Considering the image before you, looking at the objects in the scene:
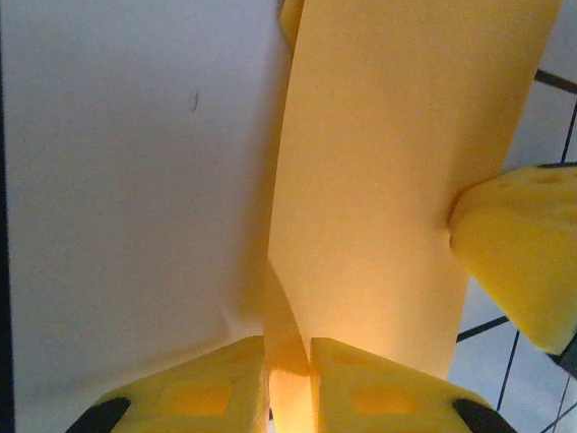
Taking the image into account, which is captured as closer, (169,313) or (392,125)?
(169,313)

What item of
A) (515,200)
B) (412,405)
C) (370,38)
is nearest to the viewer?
(412,405)

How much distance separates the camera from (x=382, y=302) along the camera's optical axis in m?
0.118

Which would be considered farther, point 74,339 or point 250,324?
point 250,324

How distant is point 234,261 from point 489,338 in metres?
0.139

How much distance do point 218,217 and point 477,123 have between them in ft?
0.295

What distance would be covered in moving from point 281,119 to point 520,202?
76 millimetres

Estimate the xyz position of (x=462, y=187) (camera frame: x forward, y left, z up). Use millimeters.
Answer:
(129, -56, 9)

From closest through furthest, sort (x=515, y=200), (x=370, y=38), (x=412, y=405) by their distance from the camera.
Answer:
1. (x=412, y=405)
2. (x=370, y=38)
3. (x=515, y=200)

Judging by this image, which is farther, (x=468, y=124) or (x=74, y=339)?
(x=468, y=124)

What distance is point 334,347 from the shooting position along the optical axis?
8.4 cm

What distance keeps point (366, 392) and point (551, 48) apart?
142mm

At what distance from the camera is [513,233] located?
104mm

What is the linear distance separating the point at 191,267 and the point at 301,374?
0.042 m

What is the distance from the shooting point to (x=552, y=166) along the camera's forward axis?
138 millimetres

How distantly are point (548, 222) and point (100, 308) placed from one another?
0.340 feet

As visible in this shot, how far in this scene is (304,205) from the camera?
92 mm

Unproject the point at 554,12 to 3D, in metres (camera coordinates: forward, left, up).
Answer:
(0.135, -0.090, 0.069)

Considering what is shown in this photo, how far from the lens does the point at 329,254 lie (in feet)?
0.328

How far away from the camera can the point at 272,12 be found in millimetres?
76

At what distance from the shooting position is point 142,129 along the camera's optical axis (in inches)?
2.68

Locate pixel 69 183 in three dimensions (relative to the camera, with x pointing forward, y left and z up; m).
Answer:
(0.064, 0.035, 0.005)

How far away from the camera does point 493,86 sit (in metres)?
0.125
